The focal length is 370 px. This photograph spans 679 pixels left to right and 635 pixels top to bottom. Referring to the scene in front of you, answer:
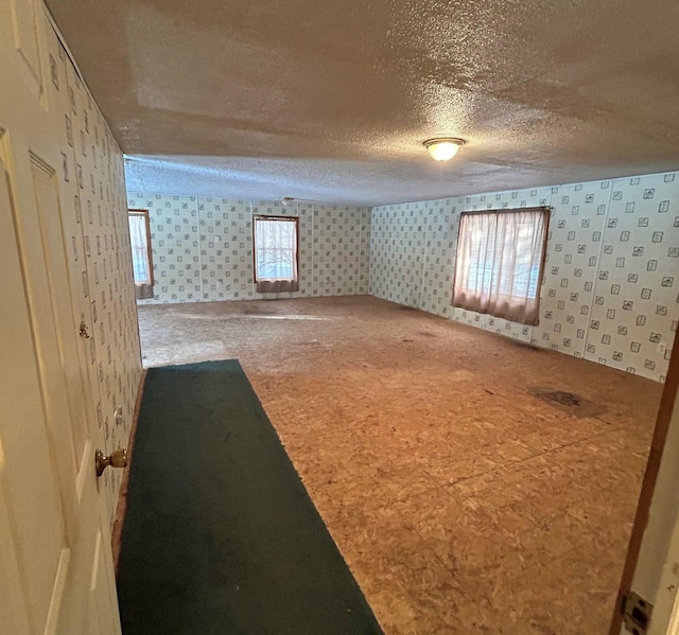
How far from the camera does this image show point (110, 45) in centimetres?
146

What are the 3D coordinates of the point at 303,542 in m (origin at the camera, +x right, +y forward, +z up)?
(-0.17, 1.76, -1.07)

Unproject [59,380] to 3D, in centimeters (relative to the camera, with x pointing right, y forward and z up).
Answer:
(-51, 68, -11)

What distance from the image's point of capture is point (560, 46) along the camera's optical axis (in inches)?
54.3

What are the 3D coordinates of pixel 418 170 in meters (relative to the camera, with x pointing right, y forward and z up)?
(0.83, 3.88, 1.54)

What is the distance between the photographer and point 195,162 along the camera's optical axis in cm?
373

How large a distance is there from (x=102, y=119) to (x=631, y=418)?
4.41 metres

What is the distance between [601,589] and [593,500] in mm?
623

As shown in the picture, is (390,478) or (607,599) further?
(390,478)

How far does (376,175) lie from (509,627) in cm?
401

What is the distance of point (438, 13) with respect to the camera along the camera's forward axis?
120 cm

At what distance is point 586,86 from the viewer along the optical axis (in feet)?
5.64

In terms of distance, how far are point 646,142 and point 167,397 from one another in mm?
4189

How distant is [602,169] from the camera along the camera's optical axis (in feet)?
11.7

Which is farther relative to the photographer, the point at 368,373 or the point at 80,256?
the point at 368,373

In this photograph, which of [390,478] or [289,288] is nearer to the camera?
[390,478]

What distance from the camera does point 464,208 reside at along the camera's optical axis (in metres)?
6.09

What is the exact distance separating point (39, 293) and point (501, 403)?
335 centimetres

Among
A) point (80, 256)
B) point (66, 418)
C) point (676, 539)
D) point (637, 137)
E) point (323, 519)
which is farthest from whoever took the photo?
point (637, 137)

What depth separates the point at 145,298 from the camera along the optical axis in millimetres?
7102

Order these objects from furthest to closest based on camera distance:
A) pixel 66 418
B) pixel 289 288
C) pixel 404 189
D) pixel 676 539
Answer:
pixel 289 288
pixel 404 189
pixel 66 418
pixel 676 539

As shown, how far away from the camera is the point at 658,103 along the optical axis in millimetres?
1901

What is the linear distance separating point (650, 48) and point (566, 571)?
215cm
